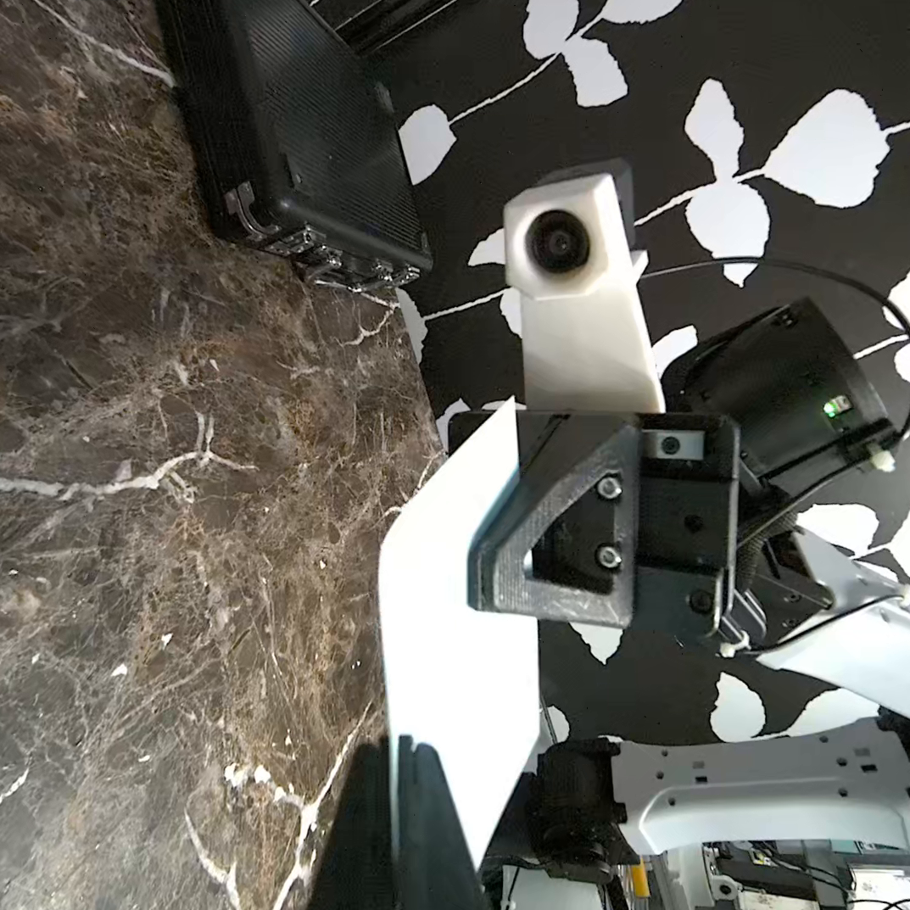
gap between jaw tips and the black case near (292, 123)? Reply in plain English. Straight-line range from the fingertips to the black case near (292, 123): 0.420 metres.
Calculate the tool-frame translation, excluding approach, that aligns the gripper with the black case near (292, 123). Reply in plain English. To center the black case near (292, 123) on the tool axis, the gripper moves 0.080 metres left and 0.097 metres up.
